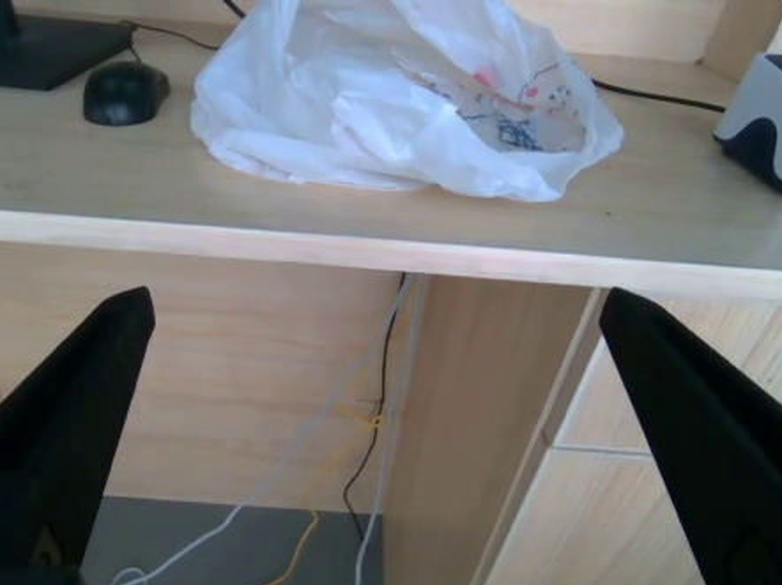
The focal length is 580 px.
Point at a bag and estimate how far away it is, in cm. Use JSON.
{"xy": [400, 94], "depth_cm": 28.0}
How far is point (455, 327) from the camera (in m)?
0.654
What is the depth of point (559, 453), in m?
0.397
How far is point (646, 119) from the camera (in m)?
0.492
